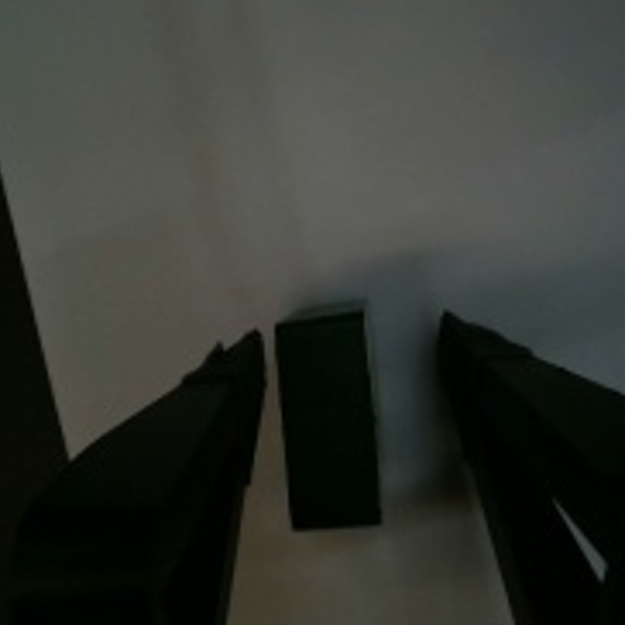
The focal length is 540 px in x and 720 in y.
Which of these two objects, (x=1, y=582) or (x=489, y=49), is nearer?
(x=489, y=49)

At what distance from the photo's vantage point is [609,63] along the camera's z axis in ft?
0.475

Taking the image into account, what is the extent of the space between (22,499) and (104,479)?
0.113 metres

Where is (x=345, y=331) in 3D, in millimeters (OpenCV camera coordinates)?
(7, 3, 123)

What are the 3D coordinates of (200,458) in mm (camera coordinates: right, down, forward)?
(-18, 18, 90)

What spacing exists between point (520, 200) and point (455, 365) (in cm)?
4.5

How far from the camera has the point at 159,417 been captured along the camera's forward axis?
0.098 m

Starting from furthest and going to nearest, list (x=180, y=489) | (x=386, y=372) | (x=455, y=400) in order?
(x=386, y=372), (x=455, y=400), (x=180, y=489)

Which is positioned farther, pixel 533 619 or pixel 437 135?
pixel 437 135

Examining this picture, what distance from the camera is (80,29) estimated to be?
16.4 cm

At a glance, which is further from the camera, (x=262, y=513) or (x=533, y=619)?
(x=262, y=513)

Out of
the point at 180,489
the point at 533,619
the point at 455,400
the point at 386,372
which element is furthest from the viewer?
the point at 386,372

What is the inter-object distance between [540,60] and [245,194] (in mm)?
89

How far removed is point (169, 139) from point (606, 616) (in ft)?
0.460

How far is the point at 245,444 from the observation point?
12.7 cm

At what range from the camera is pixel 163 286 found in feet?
0.537

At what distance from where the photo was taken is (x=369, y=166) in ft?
0.506

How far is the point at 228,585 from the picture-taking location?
0.359 ft

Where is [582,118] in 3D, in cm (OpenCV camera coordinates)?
(7.5, -4.1, 14.6)

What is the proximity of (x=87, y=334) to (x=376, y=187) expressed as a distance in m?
0.094

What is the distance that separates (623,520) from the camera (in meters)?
0.071

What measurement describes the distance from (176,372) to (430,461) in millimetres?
78

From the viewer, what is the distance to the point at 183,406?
10.2 cm
